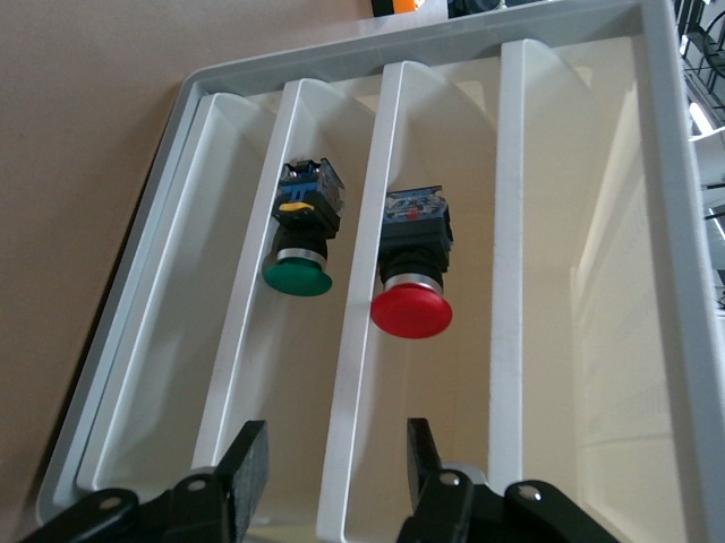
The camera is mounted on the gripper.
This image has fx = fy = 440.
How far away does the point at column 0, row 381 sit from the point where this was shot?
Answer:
20.2 centimeters
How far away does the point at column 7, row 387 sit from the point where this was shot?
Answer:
20.5 centimeters
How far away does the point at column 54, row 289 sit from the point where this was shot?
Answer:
22.4 centimeters
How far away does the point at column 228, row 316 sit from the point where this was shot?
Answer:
21.9 centimeters
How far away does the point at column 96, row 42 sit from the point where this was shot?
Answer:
24.2 centimeters
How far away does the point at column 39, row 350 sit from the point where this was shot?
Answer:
21.8 centimeters
